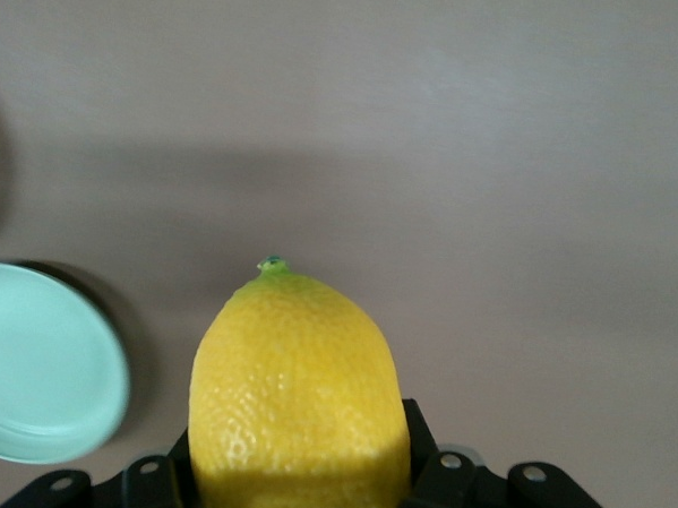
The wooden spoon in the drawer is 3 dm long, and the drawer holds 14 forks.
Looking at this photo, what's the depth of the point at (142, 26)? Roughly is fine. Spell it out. thirty-three centimetres
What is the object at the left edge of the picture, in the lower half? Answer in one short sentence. It is a round, mint-green object that looks like a small plate.
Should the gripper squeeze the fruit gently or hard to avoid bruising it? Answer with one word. Gently
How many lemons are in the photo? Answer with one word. One
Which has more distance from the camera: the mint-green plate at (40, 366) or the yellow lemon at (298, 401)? the mint-green plate
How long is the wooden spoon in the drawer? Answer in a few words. 3 dm long
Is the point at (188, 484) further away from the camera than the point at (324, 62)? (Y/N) N
